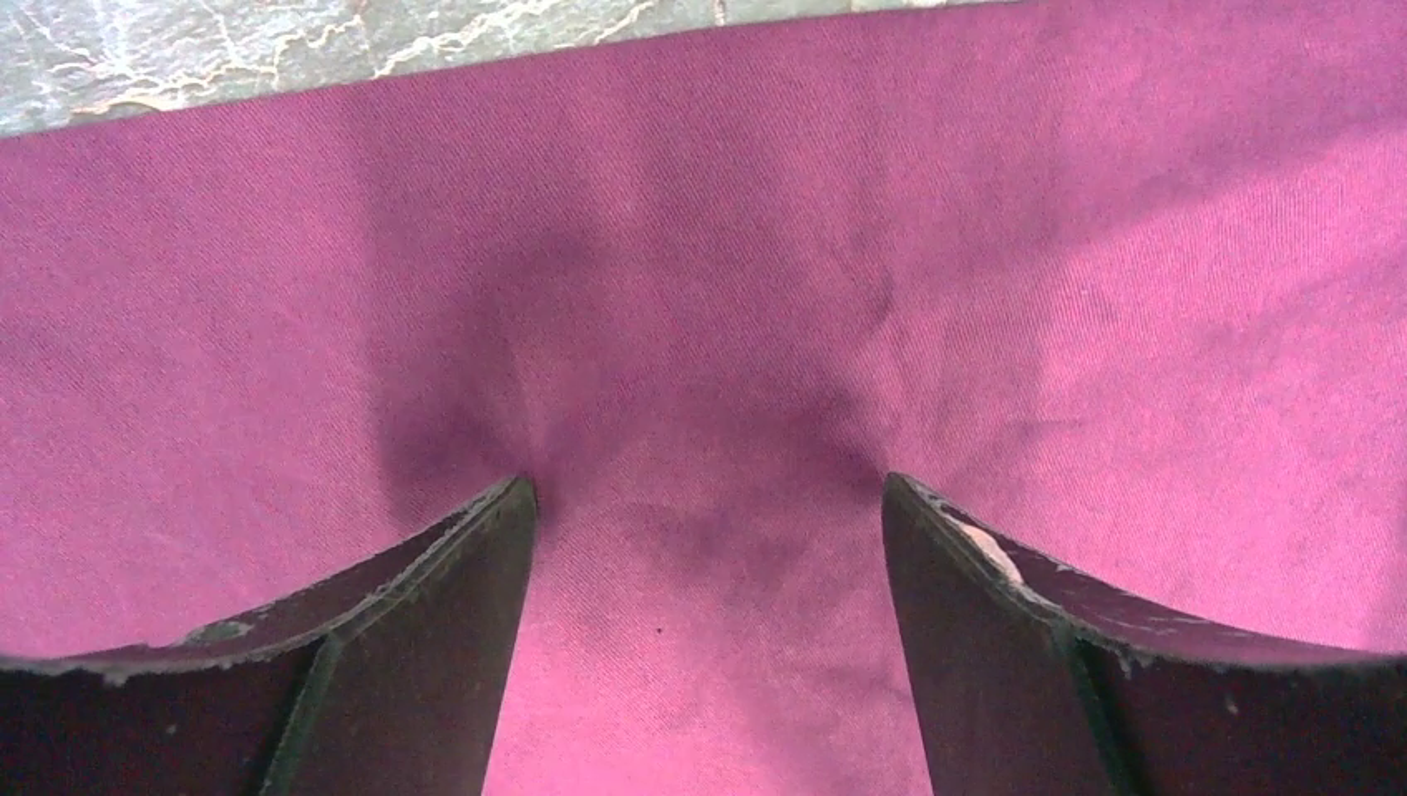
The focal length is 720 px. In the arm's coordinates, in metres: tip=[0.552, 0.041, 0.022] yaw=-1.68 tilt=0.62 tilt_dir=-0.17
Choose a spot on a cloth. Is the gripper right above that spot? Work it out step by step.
Cloth: at (714, 249)
Where the gripper would land: (705, 484)
Gap right in the image ≈ 0.002 m
Gap up in the image ≈ 0.049 m
Image right, in the arm's axes = (cos(yaw), sin(yaw)) = (cos(-1.68), sin(-1.68)) = (-0.109, -0.994)
Image up, in the arm's axes = (-sin(yaw), cos(yaw)) = (0.994, -0.109)
Move = gap right * image right + gap up * image up = 0.002 * (-0.109, -0.994) + 0.049 * (0.994, -0.109) = (0.048, -0.007) m
Goal = tip + move = (0.552, 0.041) + (0.048, -0.007) = (0.600, 0.034) m
Length of the move = sqrt(0.048^2 + (-0.007)^2) = 0.049 m
Lined up (within 0.02 m)? 0.049 >= 0.02, so no
